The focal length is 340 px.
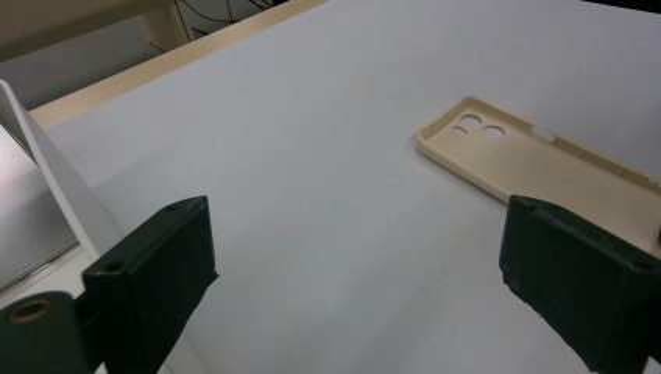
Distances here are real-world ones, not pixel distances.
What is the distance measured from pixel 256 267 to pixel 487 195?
0.167 meters

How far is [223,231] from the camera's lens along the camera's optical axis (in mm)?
232

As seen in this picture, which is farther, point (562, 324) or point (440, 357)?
point (440, 357)

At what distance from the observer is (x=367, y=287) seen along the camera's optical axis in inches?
7.86

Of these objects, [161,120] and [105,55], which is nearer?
[161,120]

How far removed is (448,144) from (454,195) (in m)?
0.054

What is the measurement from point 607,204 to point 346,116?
20.8cm

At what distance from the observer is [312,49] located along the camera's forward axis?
40.1 cm

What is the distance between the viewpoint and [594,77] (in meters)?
0.327

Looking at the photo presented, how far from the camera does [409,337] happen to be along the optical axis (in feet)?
0.588

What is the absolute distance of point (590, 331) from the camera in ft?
0.226

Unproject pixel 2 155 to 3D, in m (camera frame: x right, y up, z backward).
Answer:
(-0.209, 0.021, -0.214)

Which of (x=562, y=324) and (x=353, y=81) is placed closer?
(x=562, y=324)

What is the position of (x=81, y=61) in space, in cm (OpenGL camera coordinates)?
(-141.5, 71.8, -190.8)

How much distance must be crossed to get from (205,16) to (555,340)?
2322 millimetres

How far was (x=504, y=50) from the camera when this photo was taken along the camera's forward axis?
0.371m

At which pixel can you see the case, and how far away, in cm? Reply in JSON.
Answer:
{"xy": [546, 167], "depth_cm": 25.5}

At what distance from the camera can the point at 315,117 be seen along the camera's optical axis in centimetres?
31.2
